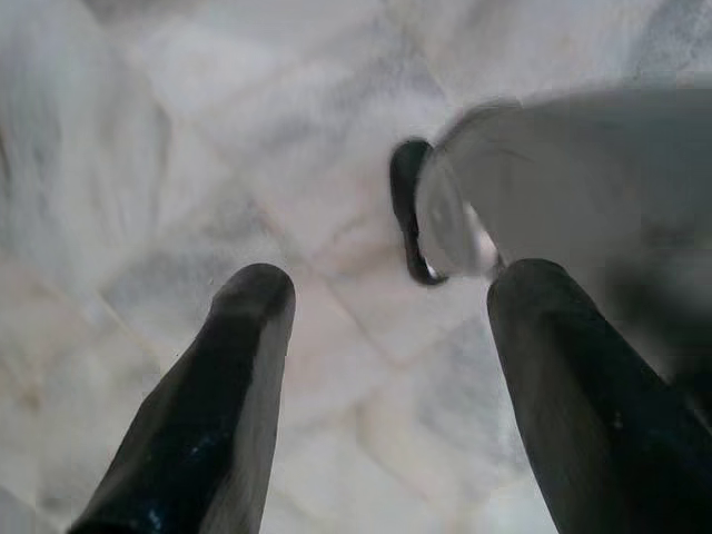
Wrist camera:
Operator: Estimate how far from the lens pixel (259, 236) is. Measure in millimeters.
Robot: 581mm
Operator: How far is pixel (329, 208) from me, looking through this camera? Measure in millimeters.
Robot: 574mm
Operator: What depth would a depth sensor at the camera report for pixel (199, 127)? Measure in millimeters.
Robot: 554mm
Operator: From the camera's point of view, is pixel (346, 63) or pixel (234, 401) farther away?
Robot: pixel (346, 63)
